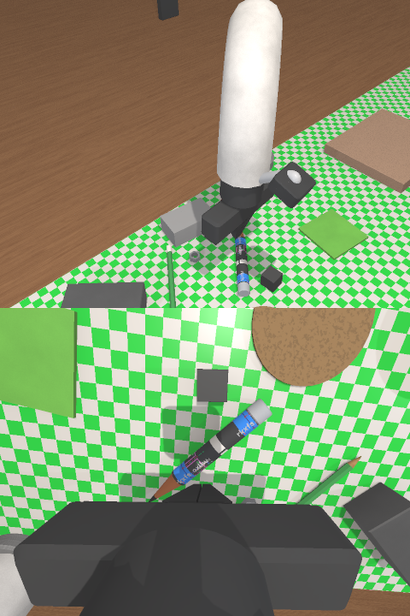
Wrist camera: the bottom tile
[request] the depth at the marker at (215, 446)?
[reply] About 18.5 cm.
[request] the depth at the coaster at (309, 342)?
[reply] About 16.2 cm.
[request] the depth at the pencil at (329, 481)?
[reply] About 20.5 cm.
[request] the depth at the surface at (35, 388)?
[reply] About 18.5 cm.
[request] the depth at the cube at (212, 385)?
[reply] About 16.0 cm.
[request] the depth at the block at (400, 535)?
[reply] About 18.5 cm.
